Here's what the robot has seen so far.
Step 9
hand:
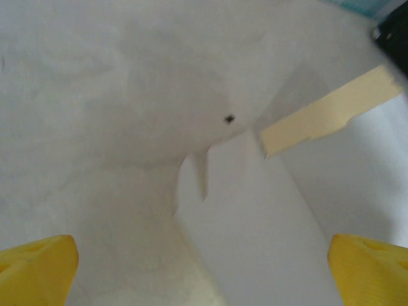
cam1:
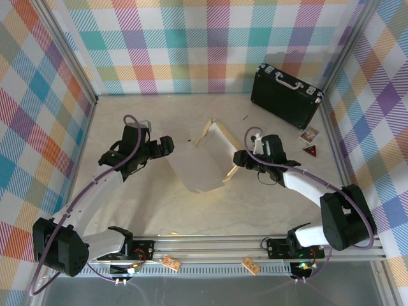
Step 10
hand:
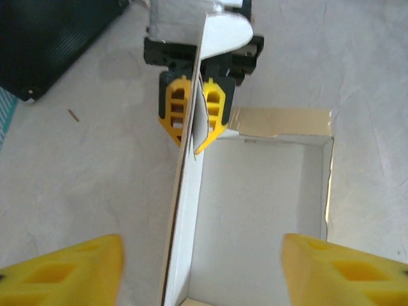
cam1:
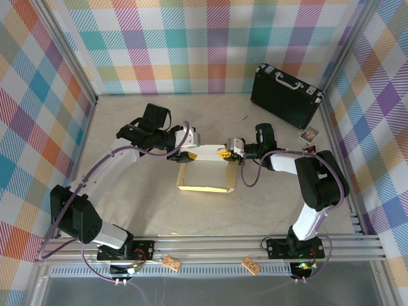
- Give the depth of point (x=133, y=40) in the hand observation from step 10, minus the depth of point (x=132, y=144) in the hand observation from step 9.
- 8.1 inches
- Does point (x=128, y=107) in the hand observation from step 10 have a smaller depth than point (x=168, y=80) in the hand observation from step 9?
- nope
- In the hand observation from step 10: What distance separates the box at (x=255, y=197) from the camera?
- 12.2 inches
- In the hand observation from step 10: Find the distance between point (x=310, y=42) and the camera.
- 14.6 inches
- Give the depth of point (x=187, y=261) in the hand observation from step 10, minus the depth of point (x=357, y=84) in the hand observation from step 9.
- 1.9 inches
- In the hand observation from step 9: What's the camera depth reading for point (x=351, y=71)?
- 17.2 inches
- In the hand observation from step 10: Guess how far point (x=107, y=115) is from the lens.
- 16.8 inches
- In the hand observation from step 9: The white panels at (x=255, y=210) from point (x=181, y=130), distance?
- 5.2 inches
